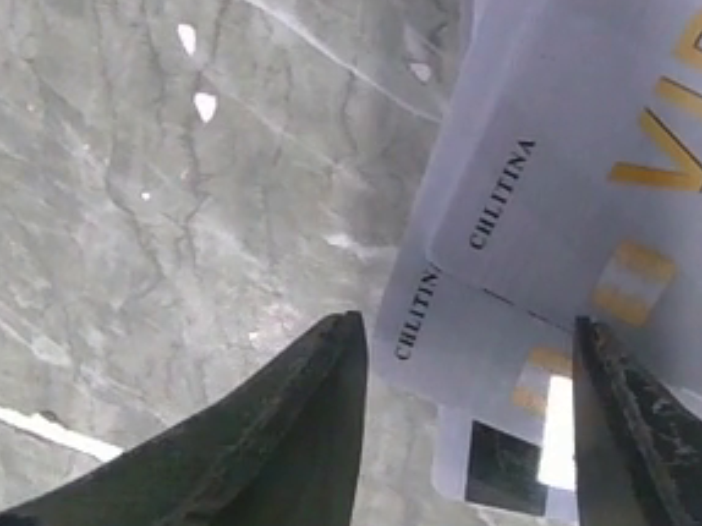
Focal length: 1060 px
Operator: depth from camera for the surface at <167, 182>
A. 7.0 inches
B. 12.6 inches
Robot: A. 7.0 inches
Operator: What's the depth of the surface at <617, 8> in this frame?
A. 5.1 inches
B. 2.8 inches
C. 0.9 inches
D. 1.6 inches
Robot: A. 5.1 inches
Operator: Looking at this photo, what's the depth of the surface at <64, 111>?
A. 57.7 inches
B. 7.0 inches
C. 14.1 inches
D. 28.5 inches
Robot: B. 7.0 inches
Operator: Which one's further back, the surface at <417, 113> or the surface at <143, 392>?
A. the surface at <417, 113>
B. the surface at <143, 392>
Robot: B. the surface at <143, 392>
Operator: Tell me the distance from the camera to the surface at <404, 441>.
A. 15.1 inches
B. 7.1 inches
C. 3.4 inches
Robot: B. 7.1 inches
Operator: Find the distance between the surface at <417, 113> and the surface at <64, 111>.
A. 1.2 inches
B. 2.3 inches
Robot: B. 2.3 inches
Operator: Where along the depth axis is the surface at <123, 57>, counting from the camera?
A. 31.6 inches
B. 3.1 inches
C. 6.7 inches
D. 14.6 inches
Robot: C. 6.7 inches
